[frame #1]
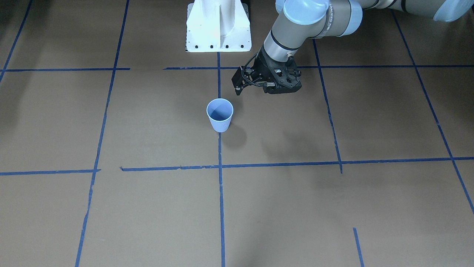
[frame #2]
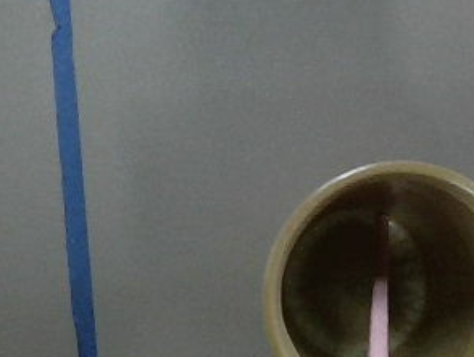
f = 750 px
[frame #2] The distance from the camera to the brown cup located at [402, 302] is 0.326 m.
